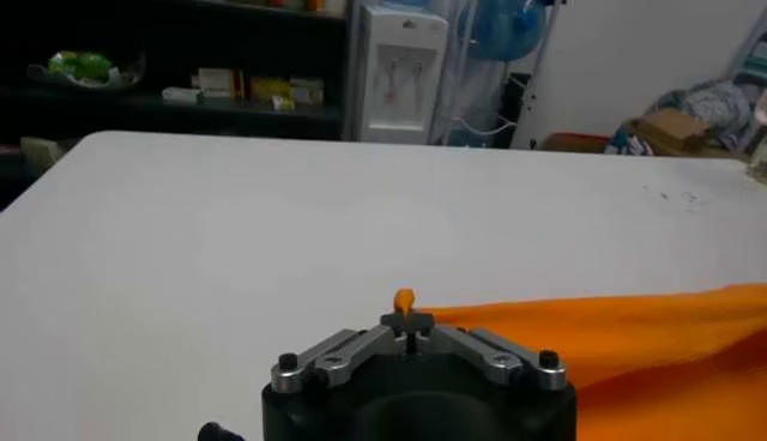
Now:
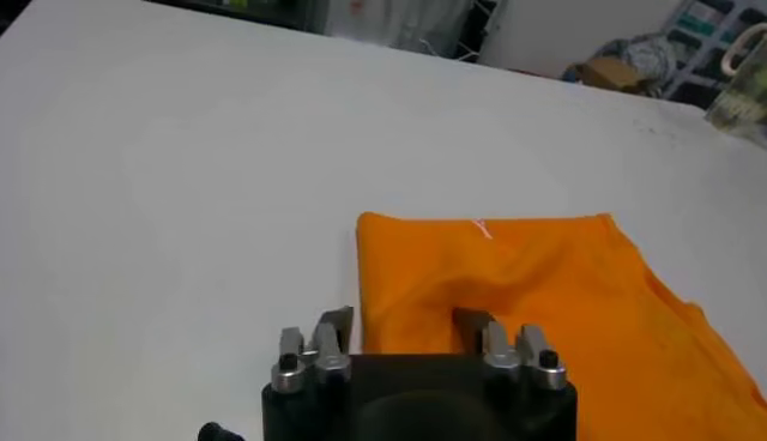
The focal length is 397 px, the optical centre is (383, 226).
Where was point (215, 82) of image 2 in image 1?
[191, 197]
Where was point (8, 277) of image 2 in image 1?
out of view
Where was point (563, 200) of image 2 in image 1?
[516, 286]
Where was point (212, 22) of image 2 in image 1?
[212, 143]
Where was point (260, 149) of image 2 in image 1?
[207, 256]
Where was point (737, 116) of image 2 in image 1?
out of view
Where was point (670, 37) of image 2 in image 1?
[737, 81]
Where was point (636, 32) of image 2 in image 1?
[696, 81]
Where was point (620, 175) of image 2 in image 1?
[601, 251]
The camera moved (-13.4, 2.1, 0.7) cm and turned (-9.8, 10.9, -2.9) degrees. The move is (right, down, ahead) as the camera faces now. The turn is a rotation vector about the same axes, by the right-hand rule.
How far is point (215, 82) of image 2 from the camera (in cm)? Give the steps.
Same point in image 1: (191, 197)
Lens distortion: small
Corrected for the turn = (191, 197) rotated by (9.8, -10.9, 2.9) degrees = (82, 105)
Parallax in x = 82 - 215 = -133 px
Pixels from centre = 82 - 383 = -301 px
Depth = (focal length * move right - pixels from centre * move ahead) / parallax = (397 * (-13.4) - (-301) * 0.7) / (-133) = (-5319.8 - (-210.7)) / (-133) = -5109.1 / (-133) = 38.4 cm
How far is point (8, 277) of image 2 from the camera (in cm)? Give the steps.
Same point in image 1: out of view, so can't triangulate
Depth ~ 19.8 cm
